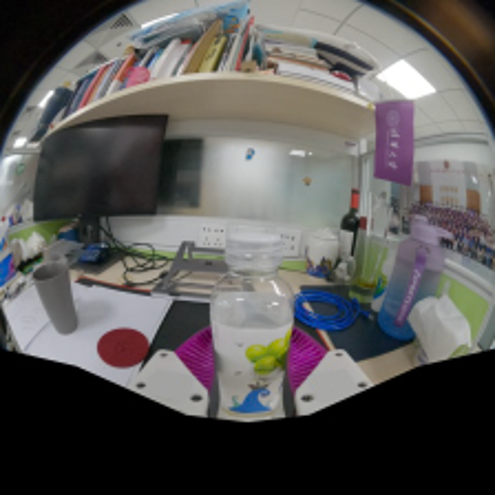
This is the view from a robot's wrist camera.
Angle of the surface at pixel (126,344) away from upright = 89°
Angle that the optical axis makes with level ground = 14°
